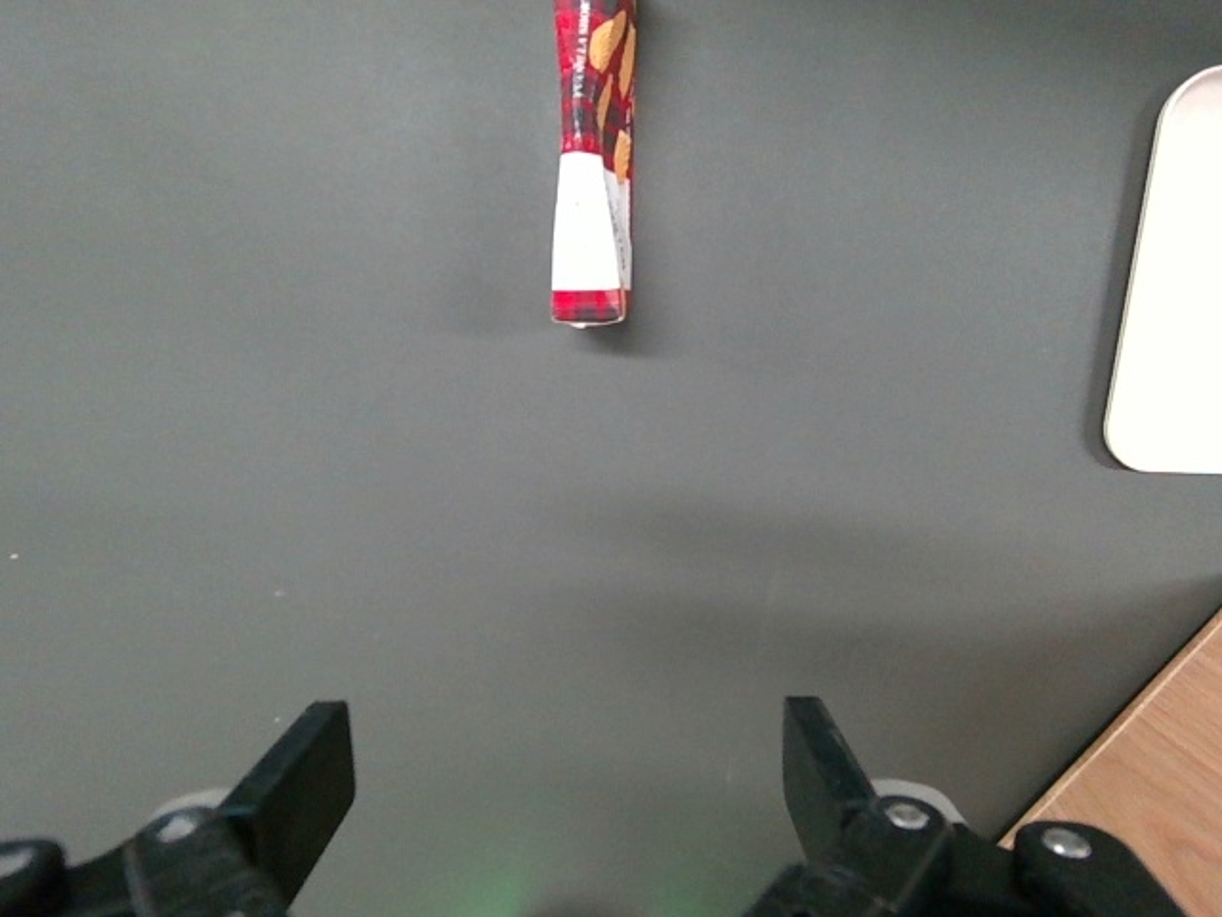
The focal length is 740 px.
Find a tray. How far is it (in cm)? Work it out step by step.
Pixel: (1169, 287)
Edges: (1161, 109), (1161, 472)
Size in the image = 472 - 109 = 363 px
True size ≈ 24.5 cm
Distance from the camera = focal length × true size / size in the image = 740 × 24.5 / 363 = 49.9 cm
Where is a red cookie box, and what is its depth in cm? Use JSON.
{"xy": [589, 182], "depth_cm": 40.5}
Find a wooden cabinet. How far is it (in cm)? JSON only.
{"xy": [1146, 774], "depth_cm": 52.6}
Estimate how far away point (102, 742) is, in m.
0.615
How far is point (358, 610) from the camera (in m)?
0.582
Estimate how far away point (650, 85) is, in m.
0.490
